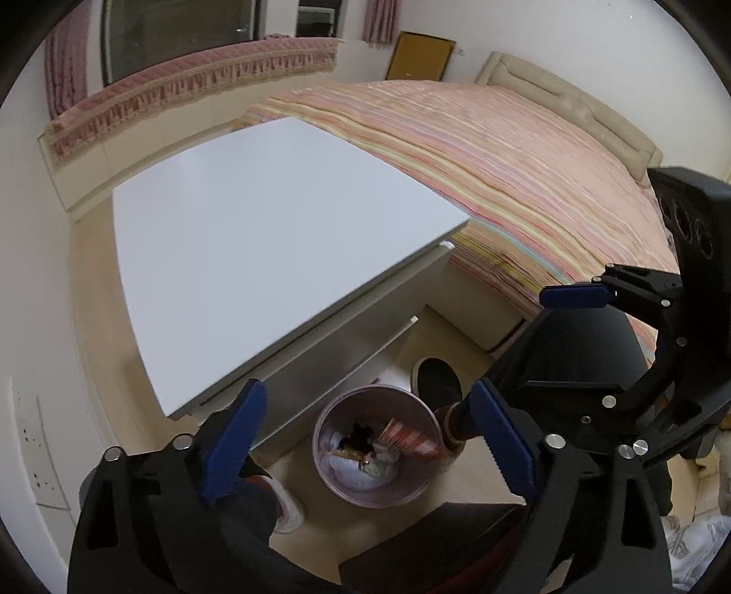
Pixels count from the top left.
1. is there a pink striped cover here
(Y/N)
Y.
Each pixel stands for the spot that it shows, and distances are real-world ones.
2. What's the length of the vector from point [367, 504] to point [377, 196]? A rough figure will do.
41 centimetres.
3. In the actual world, point [501, 180] is how far from point [403, 162]? A rough figure will do.
23 centimetres.
4. Measure the straight-line distance from the round translucent pink trash bin at pixel [319, 446] to point [366, 514]. A rough figure will do.
25 centimetres.
